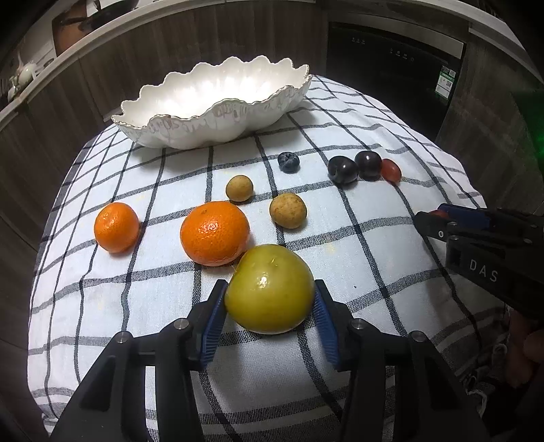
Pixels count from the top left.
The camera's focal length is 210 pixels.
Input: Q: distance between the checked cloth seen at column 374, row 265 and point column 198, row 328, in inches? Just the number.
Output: 4.8
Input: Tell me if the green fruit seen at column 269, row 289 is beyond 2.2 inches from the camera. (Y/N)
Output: Y.
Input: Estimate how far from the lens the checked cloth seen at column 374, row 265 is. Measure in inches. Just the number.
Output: 5.3
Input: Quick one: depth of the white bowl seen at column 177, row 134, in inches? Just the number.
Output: 6.8
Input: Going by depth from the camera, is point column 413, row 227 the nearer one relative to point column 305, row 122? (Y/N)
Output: Y.
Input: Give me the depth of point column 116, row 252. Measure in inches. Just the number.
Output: 5.6
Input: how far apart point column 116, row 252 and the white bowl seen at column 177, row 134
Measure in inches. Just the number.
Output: 4.8
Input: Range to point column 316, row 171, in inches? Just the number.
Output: 7.7
